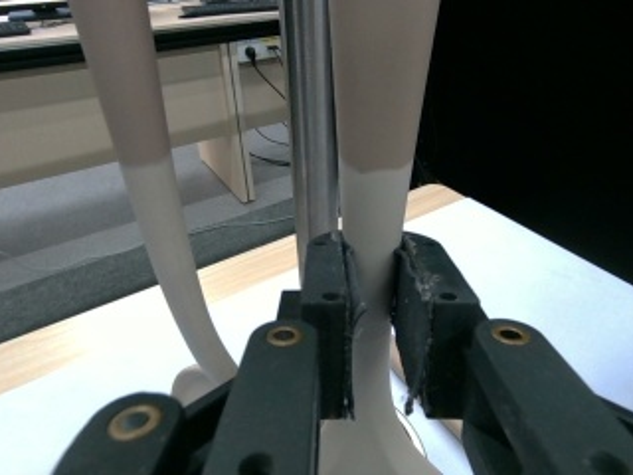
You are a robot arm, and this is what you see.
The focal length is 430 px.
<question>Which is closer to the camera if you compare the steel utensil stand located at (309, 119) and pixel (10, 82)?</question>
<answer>the steel utensil stand located at (309, 119)</answer>
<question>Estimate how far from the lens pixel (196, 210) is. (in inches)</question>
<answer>Around 68 in.</answer>
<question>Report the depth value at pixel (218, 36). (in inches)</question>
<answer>39 in or so.</answer>
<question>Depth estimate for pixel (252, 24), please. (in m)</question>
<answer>Around 1.02 m.</answer>
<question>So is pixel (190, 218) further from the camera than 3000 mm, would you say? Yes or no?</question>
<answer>no</answer>
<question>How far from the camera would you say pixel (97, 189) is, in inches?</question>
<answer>About 74 in.</answer>
